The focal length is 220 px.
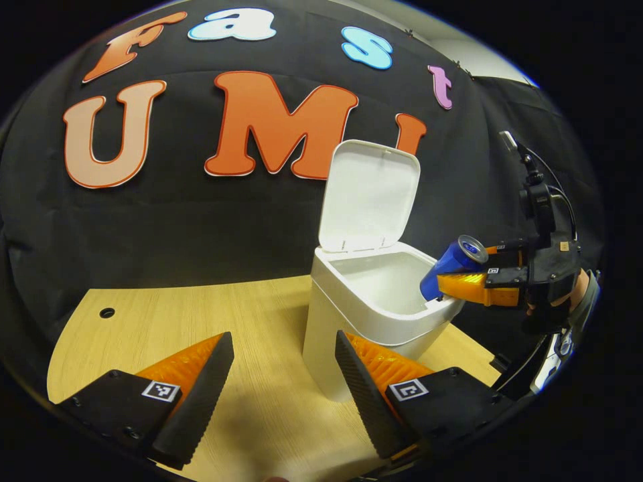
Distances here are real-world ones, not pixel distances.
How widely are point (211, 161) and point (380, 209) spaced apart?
409 mm

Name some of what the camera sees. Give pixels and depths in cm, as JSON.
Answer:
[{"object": "white desktop bin", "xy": [370, 314], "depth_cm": 22.0}, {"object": "blue pop can", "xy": [447, 268], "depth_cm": 25.7}, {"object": "wooden table", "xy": [155, 321], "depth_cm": 42.8}]

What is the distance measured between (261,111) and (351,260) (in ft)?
1.495

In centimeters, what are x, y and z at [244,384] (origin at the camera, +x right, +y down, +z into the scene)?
(-14.8, 35.6, 33.9)

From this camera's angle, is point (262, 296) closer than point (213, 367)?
No

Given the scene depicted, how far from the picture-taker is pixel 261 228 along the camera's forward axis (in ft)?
2.042

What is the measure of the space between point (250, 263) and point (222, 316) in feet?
0.738

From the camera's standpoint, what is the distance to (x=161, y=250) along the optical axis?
48.9cm

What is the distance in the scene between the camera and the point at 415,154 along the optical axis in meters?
0.715

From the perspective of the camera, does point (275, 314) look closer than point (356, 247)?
No

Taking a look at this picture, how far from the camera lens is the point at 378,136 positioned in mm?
614

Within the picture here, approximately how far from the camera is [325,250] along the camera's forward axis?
0.376m

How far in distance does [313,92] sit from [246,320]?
76.9cm

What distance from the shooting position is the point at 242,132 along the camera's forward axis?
0.435m

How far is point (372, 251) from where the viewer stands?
0.428 metres

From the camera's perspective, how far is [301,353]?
1.563ft

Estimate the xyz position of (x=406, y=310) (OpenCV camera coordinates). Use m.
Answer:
(0.198, 0.174, 0.430)

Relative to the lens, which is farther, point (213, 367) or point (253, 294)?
point (253, 294)
